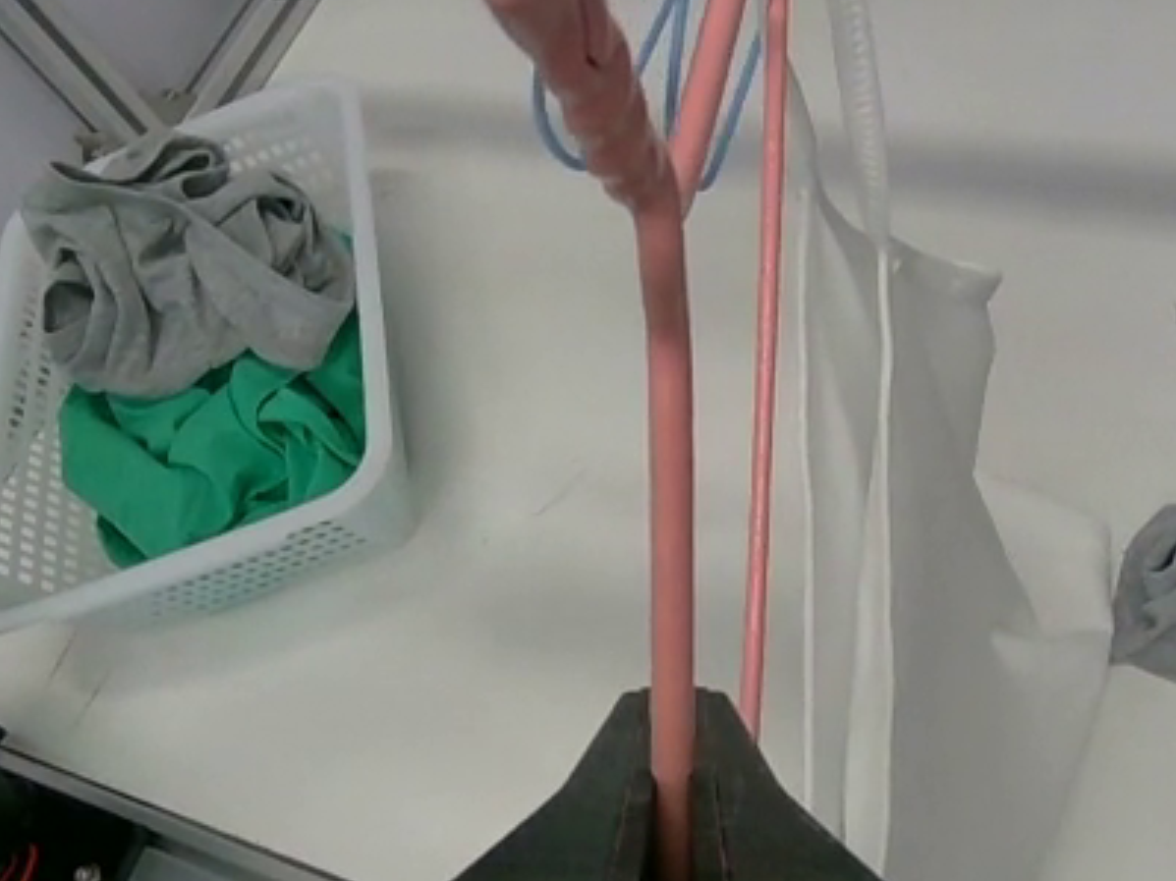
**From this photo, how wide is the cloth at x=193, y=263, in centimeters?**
16.5 cm

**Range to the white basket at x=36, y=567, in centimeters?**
66.3 cm

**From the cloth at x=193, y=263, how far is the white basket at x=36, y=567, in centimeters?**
19.9 cm

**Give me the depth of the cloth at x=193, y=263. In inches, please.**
25.3 in

